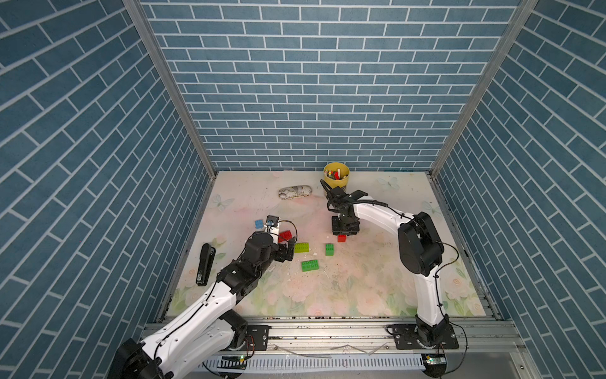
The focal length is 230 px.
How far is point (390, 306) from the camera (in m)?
0.821
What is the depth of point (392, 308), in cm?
81.9
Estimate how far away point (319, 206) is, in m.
1.099
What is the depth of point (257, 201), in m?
1.121
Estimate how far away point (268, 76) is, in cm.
88.4
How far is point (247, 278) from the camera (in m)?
0.575
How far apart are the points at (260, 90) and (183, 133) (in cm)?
39.5
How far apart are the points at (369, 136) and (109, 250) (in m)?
1.034
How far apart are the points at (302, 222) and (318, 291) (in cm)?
31.1
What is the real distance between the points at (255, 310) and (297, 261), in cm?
22.5
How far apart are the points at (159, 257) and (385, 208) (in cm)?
81.1
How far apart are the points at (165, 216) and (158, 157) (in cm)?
22.1
